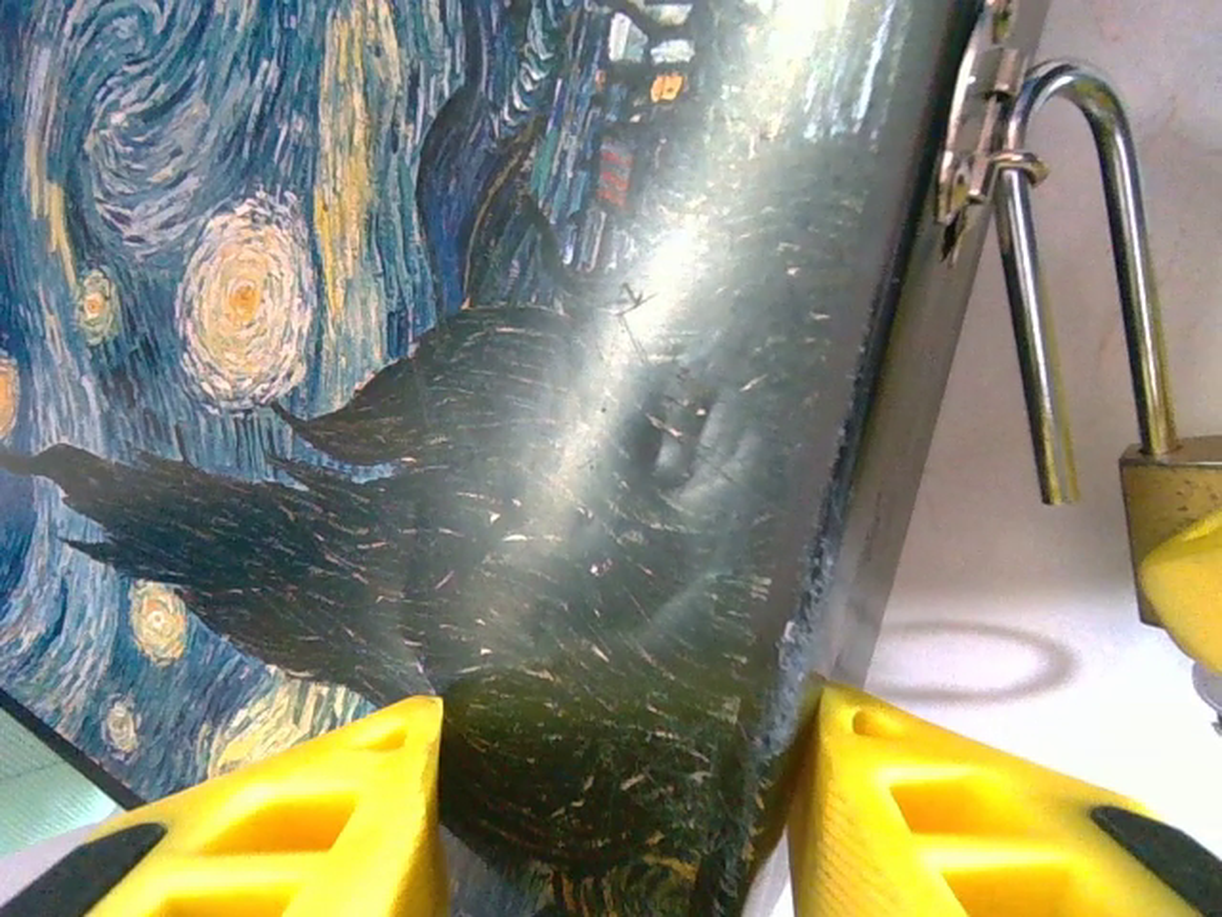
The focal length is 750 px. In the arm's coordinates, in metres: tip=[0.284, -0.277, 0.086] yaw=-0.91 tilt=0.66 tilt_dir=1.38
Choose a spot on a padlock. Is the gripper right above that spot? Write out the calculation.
Padlock: pixel (1156, 505)
Where the gripper would land: (624, 737)
Offset right in the image ≈ 0.061 m
Offset up in the image ≈ 0.028 m
Image right, in the arm's axes = (cos(yaw), sin(yaw)) = (cos(-0.91), sin(-0.91)) = (0.614, -0.790)
Image up, in the arm's axes = (-sin(yaw), cos(yaw)) = (0.790, 0.614)
Move = offset right × image right + offset up × image up = 0.061 × (0.614, -0.790) + 0.028 × (0.790, 0.614) = (0.060, -0.031) m
Goal = tip + move = (0.284, -0.277) + (0.060, -0.031) = (0.344, -0.308) m
Length of the move = √(0.060² + (-0.031)²) = 0.068 m
Lined up (within 0.02 m)? 0.068 ≥ 0.02, so no
